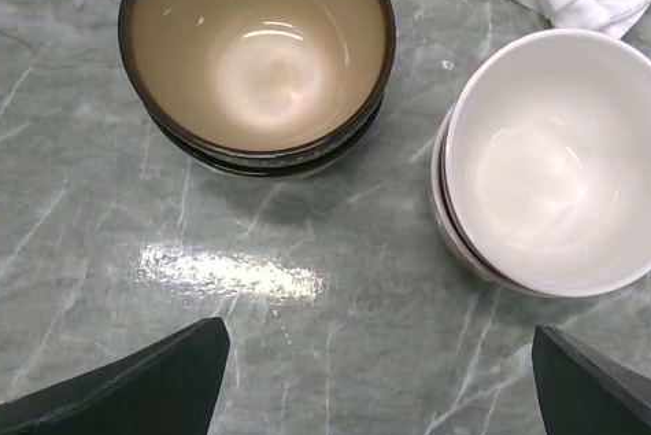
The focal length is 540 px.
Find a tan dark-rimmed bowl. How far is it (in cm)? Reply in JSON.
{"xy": [256, 44], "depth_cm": 26.7}
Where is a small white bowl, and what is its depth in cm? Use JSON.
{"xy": [570, 147], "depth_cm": 28.1}
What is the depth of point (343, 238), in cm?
29.9
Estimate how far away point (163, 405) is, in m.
0.111
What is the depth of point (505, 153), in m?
0.280
